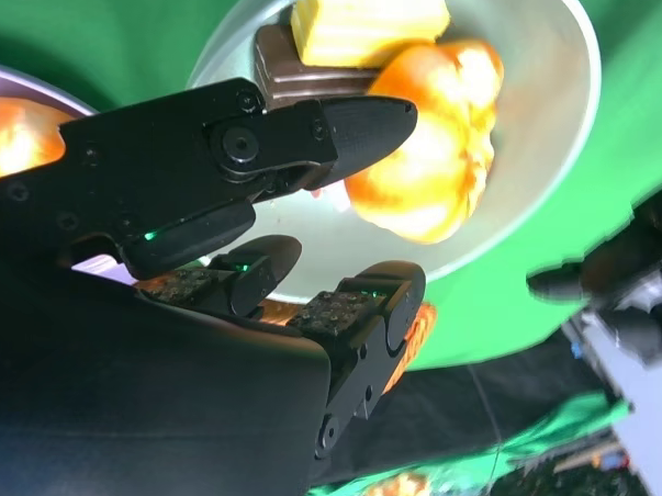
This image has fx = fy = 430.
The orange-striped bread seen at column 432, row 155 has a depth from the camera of 20 centimeters.
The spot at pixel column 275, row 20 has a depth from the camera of 22 centimeters.
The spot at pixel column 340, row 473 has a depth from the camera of 86 centimeters.
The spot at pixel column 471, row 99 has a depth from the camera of 22 centimeters.
